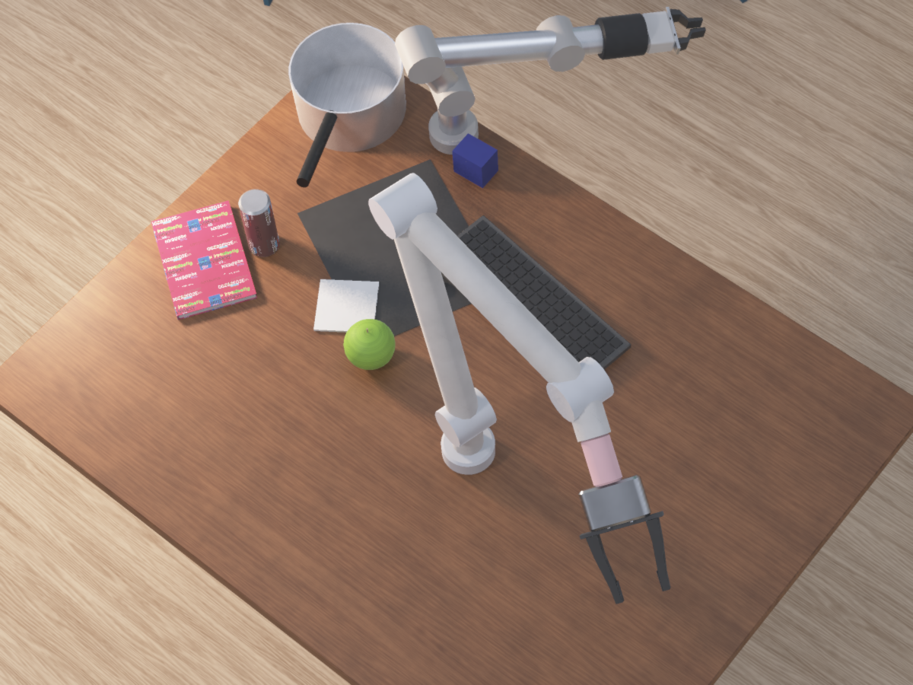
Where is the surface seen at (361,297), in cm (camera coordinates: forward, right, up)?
(334.6, -16.0, 7.6)

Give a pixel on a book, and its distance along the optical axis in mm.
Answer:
(203, 259), 3390 mm

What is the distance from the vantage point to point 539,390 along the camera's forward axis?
3.25m

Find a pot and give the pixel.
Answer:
[346,90]

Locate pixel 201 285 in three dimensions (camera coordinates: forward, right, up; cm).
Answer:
(336.4, -43.1, 9.7)

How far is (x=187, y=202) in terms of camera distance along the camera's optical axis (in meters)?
3.47

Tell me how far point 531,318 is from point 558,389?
10.6cm

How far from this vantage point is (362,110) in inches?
134.30

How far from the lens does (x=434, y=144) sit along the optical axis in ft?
11.46

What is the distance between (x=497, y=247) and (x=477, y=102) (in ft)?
4.33

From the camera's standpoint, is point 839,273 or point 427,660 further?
point 839,273

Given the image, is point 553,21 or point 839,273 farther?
point 839,273

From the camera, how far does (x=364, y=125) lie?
3448 mm

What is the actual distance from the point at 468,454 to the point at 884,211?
164.8cm

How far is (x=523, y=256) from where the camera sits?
3.36m

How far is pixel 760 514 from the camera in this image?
10.213 feet

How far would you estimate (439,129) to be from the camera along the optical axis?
348.3 cm

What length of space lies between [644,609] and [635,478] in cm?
31.9

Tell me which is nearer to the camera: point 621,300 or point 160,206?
point 621,300
